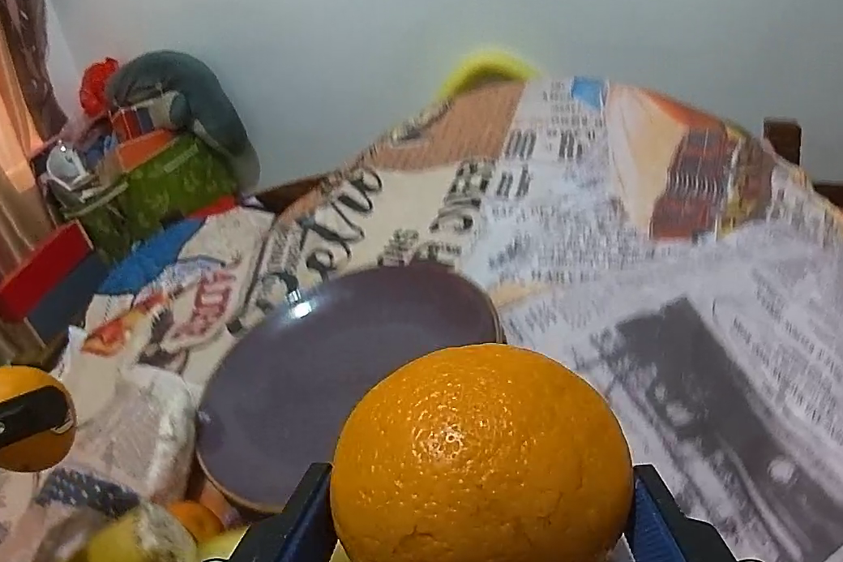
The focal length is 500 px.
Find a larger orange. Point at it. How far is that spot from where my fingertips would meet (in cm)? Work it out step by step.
Where the fingertips would meet: at (482, 489), depth ≈ 12.9 cm
Larger orange: at (481, 477), depth ≈ 8.7 cm
Ahead = object depth - fingertip depth = 8.7 - 12.9 = -4.2 cm
Right of the fingertips ≈ 0.0 cm
Down from the fingertips ≈ -1.4 cm
Total distance = √(ahead² + right² + down²) = √((-4.2)² + 0.0² + (-1.4)²) = 4.4 cm
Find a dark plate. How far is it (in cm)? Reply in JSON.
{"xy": [283, 392], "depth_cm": 29.9}
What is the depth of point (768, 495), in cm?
19.6
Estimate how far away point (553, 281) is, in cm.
32.9
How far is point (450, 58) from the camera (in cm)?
130.4
